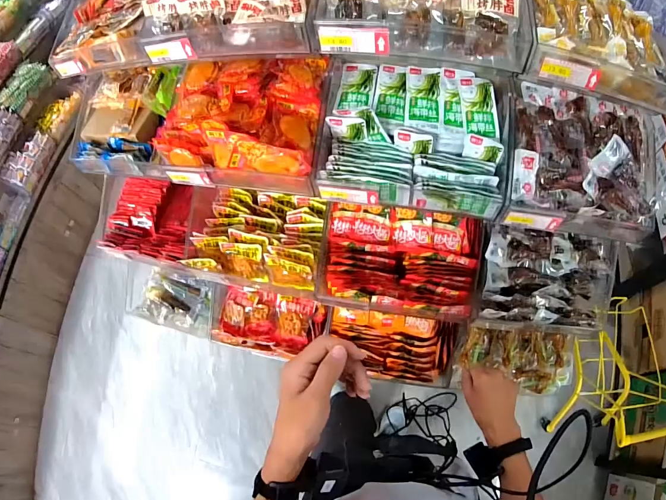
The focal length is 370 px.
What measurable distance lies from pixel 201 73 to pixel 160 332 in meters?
1.428

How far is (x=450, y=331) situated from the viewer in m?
0.796

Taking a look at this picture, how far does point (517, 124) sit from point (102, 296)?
83.47 inches

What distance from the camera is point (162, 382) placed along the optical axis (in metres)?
1.575

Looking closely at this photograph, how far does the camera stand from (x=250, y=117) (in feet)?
1.864

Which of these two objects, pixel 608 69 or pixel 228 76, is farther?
pixel 228 76

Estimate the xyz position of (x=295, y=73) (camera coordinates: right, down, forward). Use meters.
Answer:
(-0.063, -0.296, 0.566)

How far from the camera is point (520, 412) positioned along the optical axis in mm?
1337

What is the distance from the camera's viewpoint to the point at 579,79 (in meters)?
0.386

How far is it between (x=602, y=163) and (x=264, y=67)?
60.6 cm

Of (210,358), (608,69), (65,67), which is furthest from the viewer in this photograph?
(210,358)

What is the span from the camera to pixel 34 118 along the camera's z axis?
1.419 metres

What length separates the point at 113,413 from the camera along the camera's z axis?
1536 millimetres

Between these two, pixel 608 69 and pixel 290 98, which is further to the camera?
pixel 290 98

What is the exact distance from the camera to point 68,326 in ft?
5.770

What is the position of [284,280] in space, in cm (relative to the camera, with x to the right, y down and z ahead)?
(-10.0, 6.3, 74.8)

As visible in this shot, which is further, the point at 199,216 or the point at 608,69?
the point at 199,216

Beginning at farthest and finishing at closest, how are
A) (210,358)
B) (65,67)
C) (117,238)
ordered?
(210,358) → (117,238) → (65,67)

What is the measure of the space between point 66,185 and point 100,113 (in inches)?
53.84

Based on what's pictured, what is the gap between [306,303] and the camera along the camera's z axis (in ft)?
2.882

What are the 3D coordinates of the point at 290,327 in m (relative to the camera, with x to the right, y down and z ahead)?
(-0.100, 0.186, 0.864)

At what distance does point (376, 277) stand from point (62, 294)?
6.692 feet

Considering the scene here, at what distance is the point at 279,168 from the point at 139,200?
0.511 m
